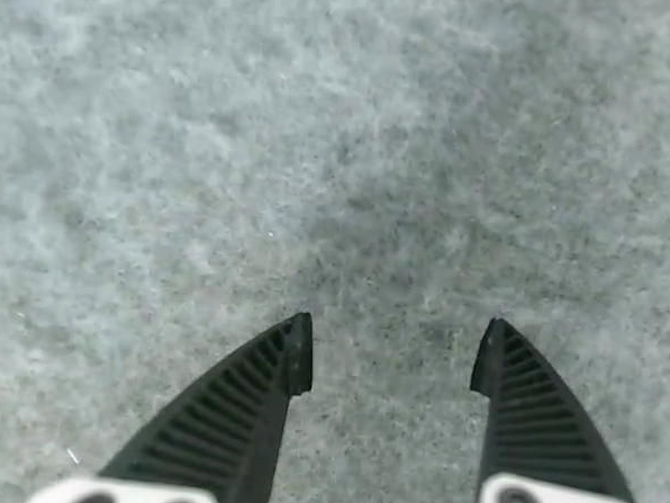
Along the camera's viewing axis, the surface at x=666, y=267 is 13.9 cm out.
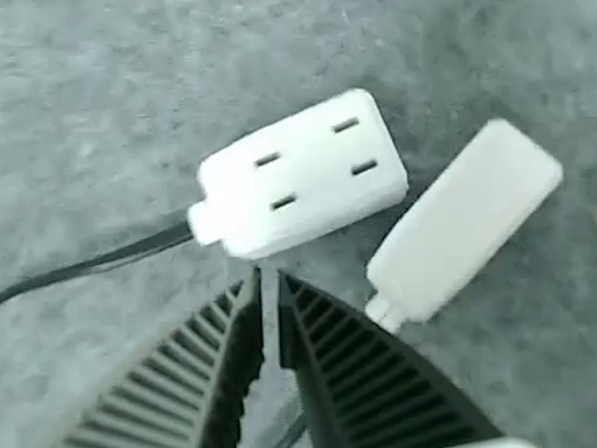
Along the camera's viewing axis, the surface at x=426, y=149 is 15.7 cm out.
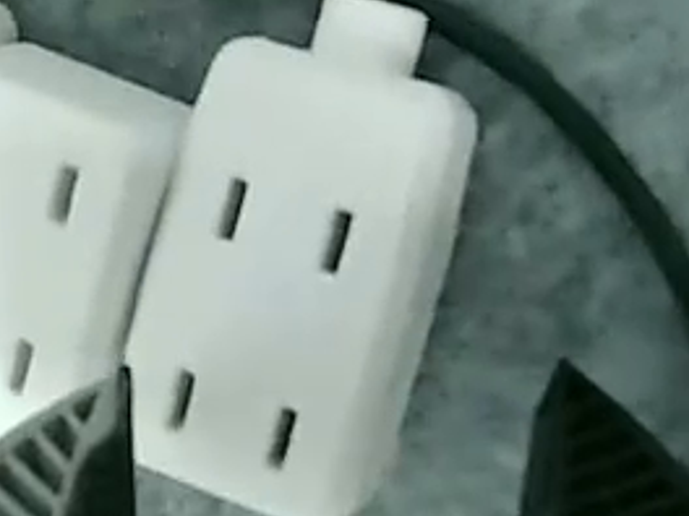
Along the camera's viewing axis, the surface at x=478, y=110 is 12.2 cm out.
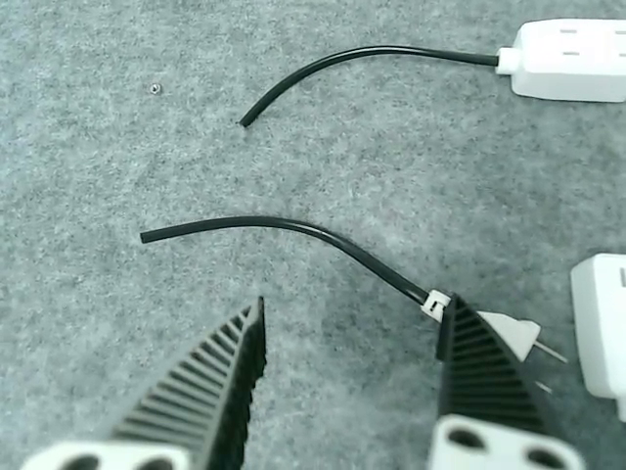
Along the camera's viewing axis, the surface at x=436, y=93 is 17.8 cm out.
